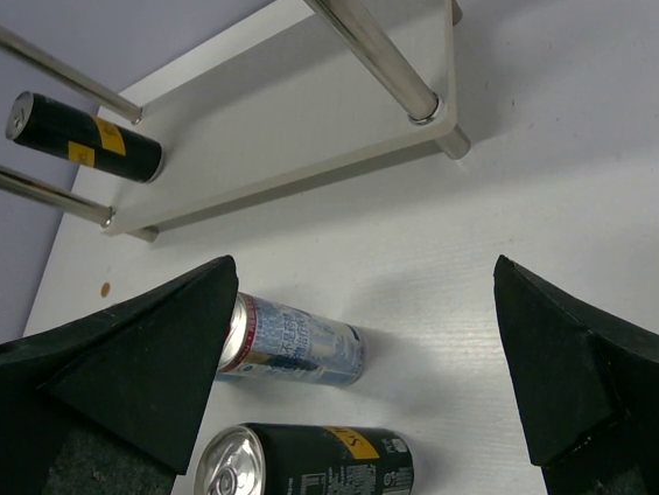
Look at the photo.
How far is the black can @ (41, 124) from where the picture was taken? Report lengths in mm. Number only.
450
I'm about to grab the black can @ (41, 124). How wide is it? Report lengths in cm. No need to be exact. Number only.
5
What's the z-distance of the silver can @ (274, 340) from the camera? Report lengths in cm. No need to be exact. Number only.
30
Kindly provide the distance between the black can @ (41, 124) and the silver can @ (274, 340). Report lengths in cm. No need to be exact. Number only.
35
